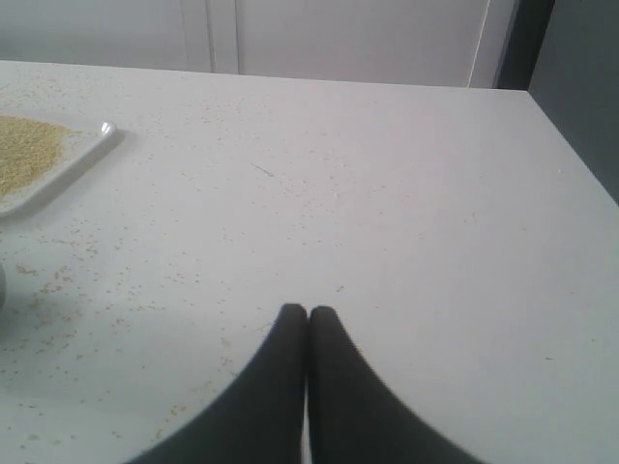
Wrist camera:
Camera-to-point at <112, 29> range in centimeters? 121.3
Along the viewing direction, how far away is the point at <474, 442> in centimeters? 27.2
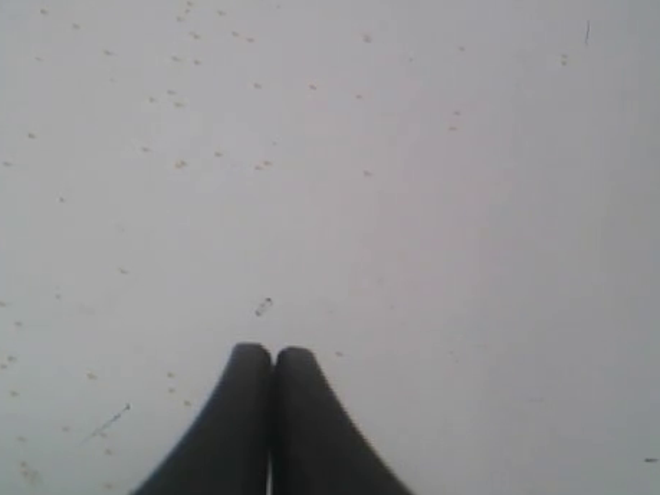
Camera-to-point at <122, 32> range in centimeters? 27.2
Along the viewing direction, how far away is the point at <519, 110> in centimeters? 28.3
